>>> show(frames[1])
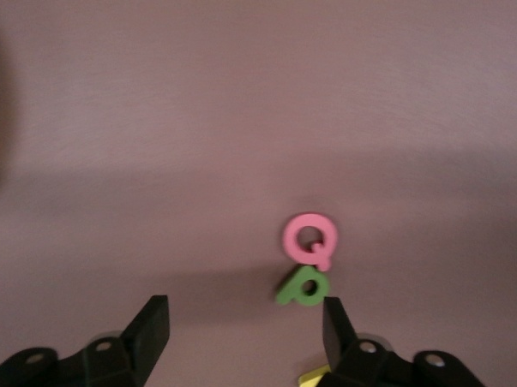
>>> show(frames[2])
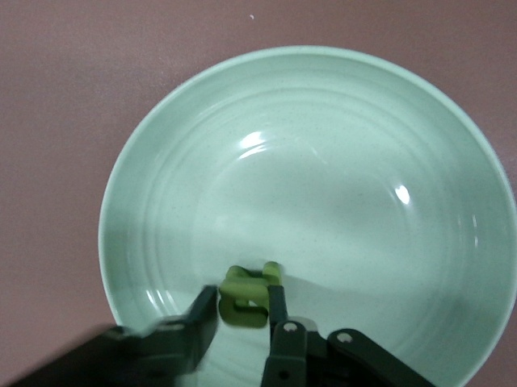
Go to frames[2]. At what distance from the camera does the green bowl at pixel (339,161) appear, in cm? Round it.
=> Roughly 16 cm from the viewpoint.
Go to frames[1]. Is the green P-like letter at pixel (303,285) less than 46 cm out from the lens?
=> Yes
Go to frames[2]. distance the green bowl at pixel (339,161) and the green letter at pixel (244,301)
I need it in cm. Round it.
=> 8 cm
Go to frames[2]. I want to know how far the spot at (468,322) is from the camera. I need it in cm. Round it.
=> About 15 cm.
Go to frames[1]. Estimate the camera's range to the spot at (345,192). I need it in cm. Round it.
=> About 21 cm.
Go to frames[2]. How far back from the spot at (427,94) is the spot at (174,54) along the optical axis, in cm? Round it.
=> Estimated 3 cm.
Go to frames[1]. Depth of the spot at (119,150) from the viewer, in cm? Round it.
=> It's about 21 cm away.
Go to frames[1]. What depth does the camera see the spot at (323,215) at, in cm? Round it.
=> I'd say 20 cm.
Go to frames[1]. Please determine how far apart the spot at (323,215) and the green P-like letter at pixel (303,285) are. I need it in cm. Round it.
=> I get 5 cm.
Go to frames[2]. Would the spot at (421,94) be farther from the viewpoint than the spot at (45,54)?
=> No
